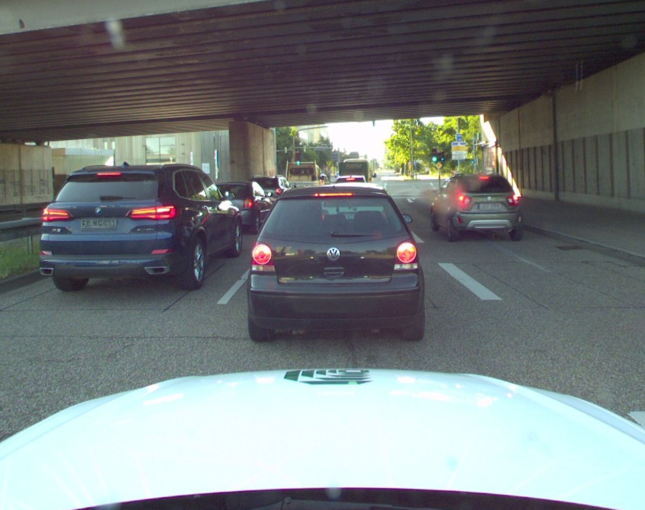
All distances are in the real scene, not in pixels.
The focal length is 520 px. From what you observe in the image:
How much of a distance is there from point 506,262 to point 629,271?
1.85 metres

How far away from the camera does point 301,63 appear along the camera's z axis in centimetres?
1593

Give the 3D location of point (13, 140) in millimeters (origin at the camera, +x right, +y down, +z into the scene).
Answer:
(-23849, -8710, 38981)

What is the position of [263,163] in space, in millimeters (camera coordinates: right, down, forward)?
(-3965, -6045, 34202)

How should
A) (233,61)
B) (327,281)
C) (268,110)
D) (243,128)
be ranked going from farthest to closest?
(243,128) > (268,110) > (233,61) > (327,281)

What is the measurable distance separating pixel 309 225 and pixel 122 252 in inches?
116

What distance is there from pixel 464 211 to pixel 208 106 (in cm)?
1738

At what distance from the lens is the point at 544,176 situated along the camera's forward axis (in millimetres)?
22967

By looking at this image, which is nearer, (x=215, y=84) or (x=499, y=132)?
(x=215, y=84)

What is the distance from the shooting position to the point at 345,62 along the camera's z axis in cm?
1582

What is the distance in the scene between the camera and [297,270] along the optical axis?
4536mm

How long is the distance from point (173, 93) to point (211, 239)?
14.7m

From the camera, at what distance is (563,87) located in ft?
64.7

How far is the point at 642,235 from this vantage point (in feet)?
35.5

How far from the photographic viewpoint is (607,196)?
1693 centimetres

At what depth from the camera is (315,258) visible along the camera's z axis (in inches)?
179

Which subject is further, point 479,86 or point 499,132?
point 499,132

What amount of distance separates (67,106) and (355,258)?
75.6 feet

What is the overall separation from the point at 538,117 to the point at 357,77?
31.6 feet

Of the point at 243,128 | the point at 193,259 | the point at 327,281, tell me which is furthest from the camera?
the point at 243,128

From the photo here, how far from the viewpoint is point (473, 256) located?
9.94 metres

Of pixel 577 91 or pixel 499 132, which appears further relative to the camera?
pixel 499 132

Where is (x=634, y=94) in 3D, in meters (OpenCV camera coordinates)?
(8.98, -4.54, 14.49)
